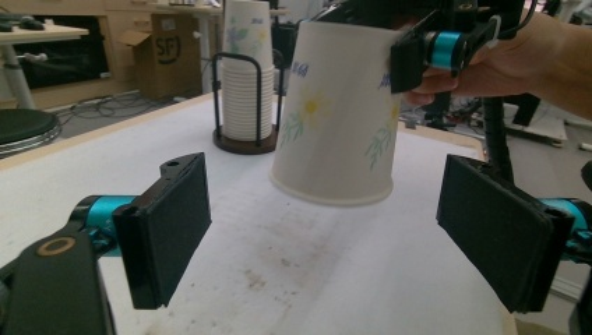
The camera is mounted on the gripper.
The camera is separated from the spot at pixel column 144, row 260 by 6.8 cm.
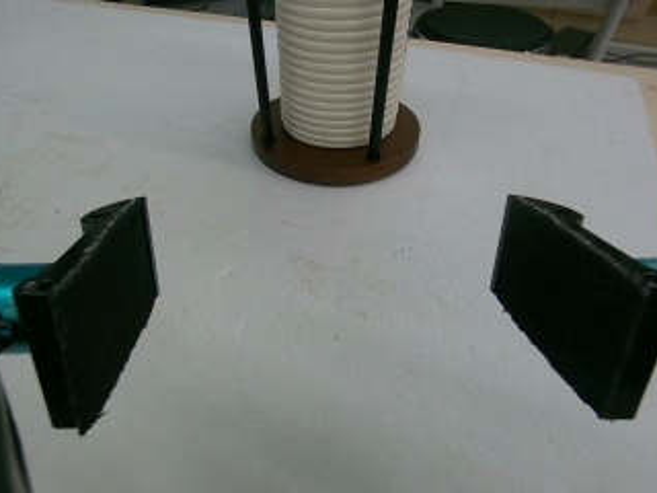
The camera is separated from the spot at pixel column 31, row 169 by 26.2 cm.
